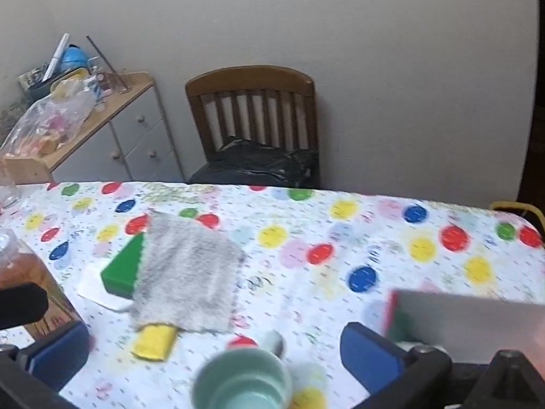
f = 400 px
Need the closer of the yellow sponge at (154, 341) and the green sponge at (122, 269) to the camera. Answer in a sentence. The yellow sponge is nearer.
What's the minimum gripper opening that fits around the grey cloth? Tell me briefly. Probably around 12.9 cm.
How far back from the lens is the grey cloth? Tell me briefly. Looks like 51.1 cm.
Which is the more distant of the polka-dot tablecloth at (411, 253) and the wooden chair? Tell me briefly. The wooden chair, I'd say.
Camera distance of the green mug? Tell me briefly. About 36.8 cm from the camera.
So how far away from us is the cluttered sideboard in this picture? Tell me briefly. 108.4 cm, roughly.
